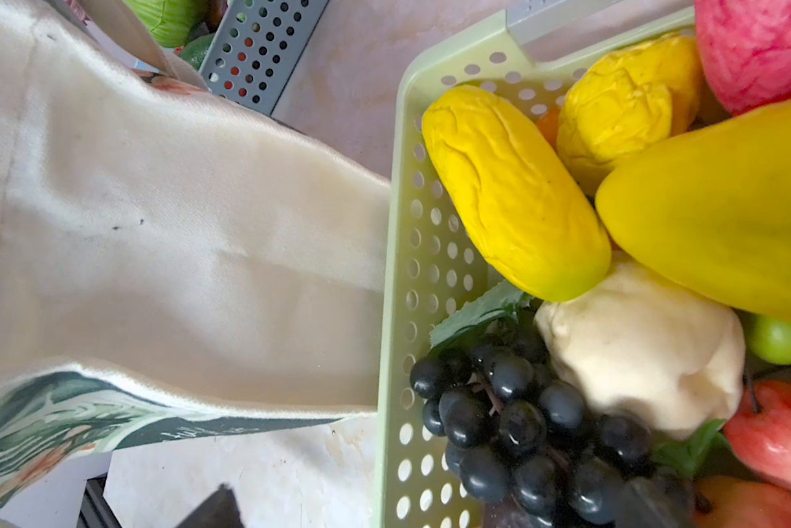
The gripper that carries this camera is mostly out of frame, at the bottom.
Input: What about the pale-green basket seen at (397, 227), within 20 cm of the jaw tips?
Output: yes
